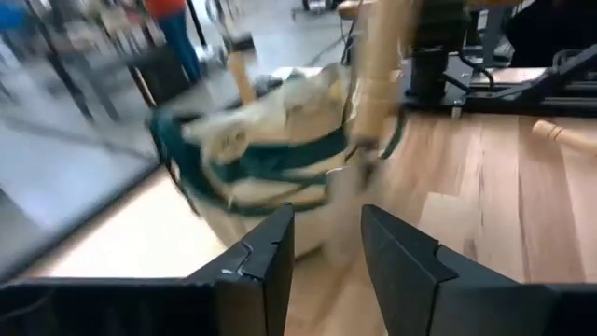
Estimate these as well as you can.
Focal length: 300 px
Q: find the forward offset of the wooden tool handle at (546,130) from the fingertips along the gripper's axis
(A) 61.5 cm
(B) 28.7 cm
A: B
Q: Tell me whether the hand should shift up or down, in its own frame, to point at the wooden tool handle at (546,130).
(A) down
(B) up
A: A
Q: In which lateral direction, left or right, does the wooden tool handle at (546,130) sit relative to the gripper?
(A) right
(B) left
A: A
